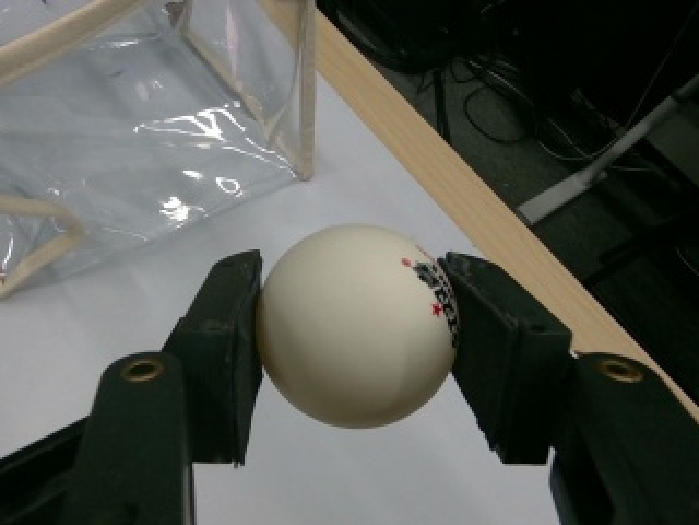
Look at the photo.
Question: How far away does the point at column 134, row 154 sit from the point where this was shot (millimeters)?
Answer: approx. 354 mm

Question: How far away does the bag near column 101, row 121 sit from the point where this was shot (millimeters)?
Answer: approx. 360 mm

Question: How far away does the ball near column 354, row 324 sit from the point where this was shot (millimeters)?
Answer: approx. 77 mm

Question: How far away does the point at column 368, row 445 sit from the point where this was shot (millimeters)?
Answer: approx. 304 mm

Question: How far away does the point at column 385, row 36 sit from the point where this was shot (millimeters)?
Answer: approx. 1582 mm

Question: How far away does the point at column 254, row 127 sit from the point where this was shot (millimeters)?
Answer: approx. 412 mm

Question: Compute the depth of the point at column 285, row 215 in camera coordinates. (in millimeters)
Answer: approx. 374 mm

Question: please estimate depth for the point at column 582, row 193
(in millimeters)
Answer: approx. 1596 mm

